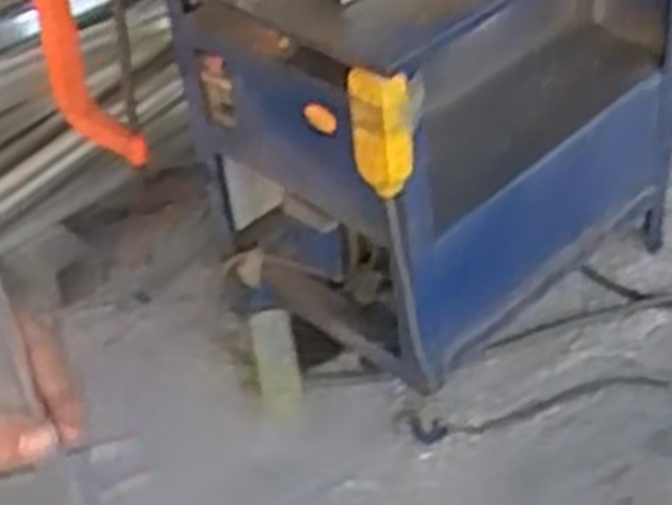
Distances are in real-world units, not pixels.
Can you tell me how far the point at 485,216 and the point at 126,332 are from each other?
22.43 inches

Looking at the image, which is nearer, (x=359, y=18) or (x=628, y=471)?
(x=359, y=18)

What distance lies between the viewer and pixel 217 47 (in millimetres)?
1382

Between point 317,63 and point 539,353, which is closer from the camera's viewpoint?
point 317,63

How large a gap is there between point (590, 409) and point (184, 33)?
690mm

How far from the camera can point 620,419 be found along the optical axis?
155.3cm

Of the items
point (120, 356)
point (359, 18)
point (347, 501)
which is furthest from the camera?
point (120, 356)

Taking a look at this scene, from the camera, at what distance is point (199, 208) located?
1.728 metres

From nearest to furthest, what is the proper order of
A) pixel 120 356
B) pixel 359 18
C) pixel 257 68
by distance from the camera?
pixel 359 18 < pixel 257 68 < pixel 120 356

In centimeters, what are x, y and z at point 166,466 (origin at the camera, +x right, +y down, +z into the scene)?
(-21.0, 26.5, 155.3)

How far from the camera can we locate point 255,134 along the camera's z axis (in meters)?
1.476

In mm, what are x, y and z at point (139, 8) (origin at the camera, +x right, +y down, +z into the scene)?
(-294, -366, 1840)

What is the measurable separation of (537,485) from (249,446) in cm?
36.2

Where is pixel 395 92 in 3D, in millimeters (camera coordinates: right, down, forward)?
(57, -152, 1159)

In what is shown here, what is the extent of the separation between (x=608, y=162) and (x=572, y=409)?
31.9cm

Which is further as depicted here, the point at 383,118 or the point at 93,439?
the point at 93,439

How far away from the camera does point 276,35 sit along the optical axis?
4.123 ft

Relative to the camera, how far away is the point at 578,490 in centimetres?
149.2

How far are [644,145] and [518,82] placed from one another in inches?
7.54

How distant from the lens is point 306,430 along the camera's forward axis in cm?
158.1

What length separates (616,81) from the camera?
1523mm

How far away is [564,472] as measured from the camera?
1.512m

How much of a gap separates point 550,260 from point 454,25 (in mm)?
544
